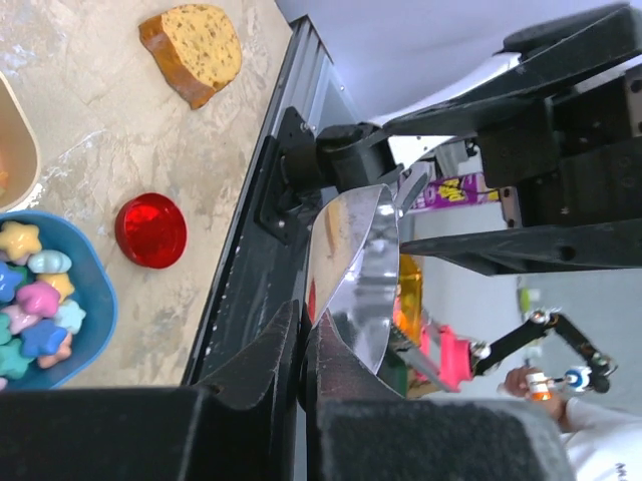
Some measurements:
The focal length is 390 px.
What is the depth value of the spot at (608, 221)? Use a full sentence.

Measured from the camera, the spot at (608, 221) is 197 mm away.

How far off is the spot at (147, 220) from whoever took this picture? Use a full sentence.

The camera is separated from the spot at (147, 220) by 336 mm.

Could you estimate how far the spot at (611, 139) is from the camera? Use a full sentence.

Along the camera's viewing axis, the spot at (611, 139) is 201 mm out.

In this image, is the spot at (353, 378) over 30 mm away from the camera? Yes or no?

Yes

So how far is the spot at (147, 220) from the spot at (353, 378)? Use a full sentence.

In the real scene, the spot at (147, 220) and the spot at (353, 378) are separated by 308 mm, point to point.

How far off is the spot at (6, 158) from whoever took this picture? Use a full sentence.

From the look of it, the spot at (6, 158) is 233 mm from the camera.

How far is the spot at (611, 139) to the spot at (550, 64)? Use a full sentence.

The 3D distance between the spot at (611, 139) and the spot at (550, 64) comes to 51 mm.

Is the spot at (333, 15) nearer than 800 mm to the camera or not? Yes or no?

Yes

